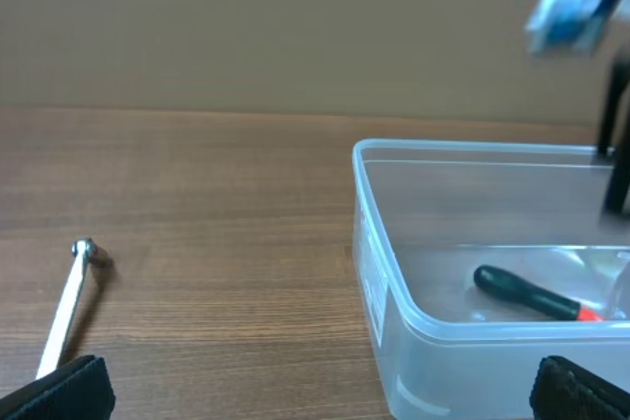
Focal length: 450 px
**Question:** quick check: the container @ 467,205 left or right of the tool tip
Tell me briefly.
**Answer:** Right, as far as I can tell.

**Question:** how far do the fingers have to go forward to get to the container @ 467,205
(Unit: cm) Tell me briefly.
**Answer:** 26.6 cm ahead.

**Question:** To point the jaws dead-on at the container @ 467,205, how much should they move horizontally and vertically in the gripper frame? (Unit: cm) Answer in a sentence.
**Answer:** Shift 11.6 cm right and 7.9 cm down.

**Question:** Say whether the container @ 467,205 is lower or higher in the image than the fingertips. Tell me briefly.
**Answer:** In the image, the container @ 467,205 appears higher than the fingertips.

